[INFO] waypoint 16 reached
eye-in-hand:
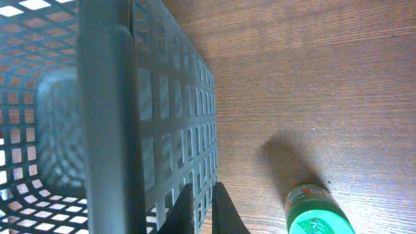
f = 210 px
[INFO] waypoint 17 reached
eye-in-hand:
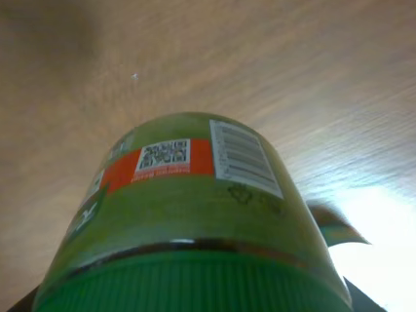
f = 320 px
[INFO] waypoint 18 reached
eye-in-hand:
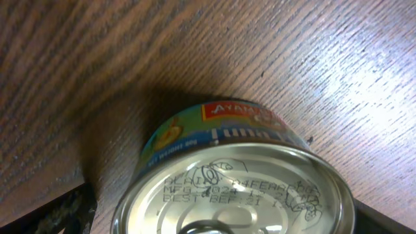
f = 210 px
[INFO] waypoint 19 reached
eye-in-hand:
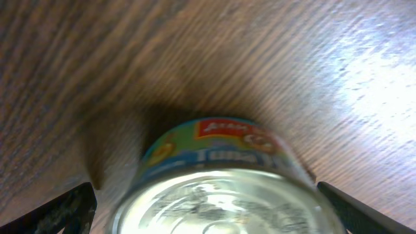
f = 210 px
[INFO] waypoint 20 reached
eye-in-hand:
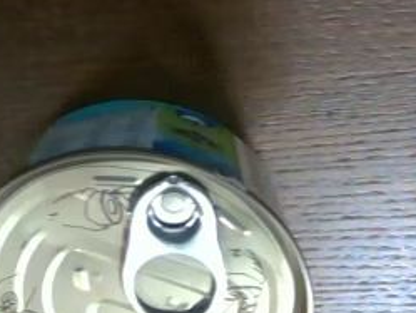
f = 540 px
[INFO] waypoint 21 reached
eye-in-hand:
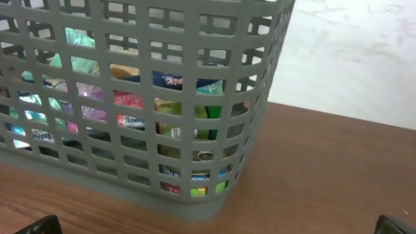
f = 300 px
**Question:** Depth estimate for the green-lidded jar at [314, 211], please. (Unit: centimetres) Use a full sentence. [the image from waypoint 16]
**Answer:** The distance between the camera and the green-lidded jar at [314, 211] comes out to 22.1 cm.

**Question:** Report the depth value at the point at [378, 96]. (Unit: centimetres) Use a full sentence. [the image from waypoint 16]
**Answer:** Measured from the camera, the point at [378, 96] is 27.1 cm away.

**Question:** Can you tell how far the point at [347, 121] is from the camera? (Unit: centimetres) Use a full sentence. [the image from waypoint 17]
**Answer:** Judging by eye, the point at [347, 121] is 23.5 cm from the camera.

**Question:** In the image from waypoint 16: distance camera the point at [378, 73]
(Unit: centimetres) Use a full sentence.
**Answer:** Measured from the camera, the point at [378, 73] is 27.1 cm away.

